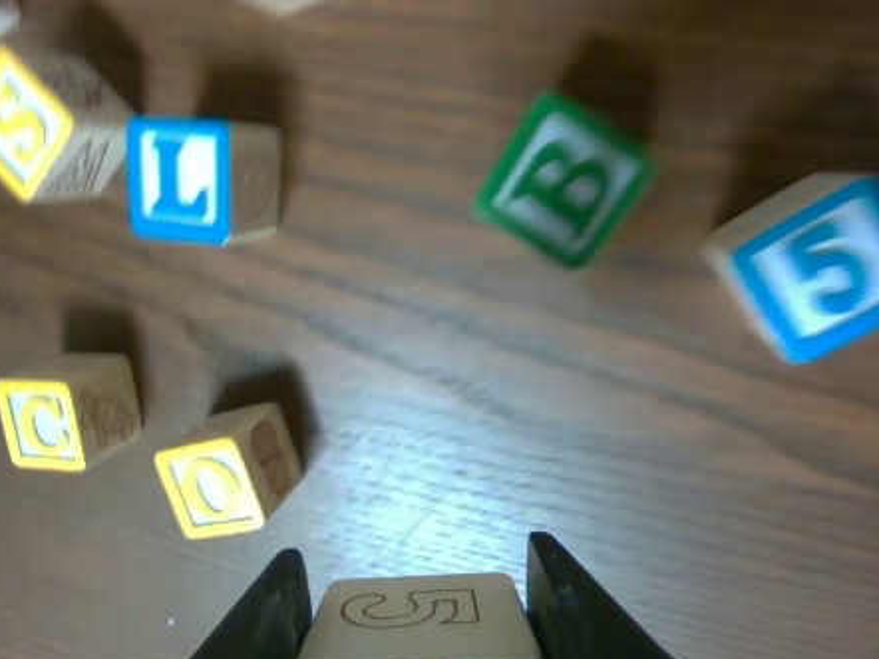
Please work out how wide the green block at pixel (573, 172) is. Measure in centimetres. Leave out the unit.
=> 3.0
